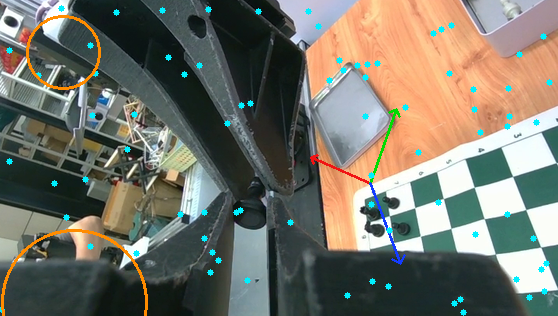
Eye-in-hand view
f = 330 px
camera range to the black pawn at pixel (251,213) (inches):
5
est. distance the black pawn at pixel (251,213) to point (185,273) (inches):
3
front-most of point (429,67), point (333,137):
point (429,67)
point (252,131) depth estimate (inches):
6
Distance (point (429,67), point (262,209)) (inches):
18
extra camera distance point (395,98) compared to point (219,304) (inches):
17
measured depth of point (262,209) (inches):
6
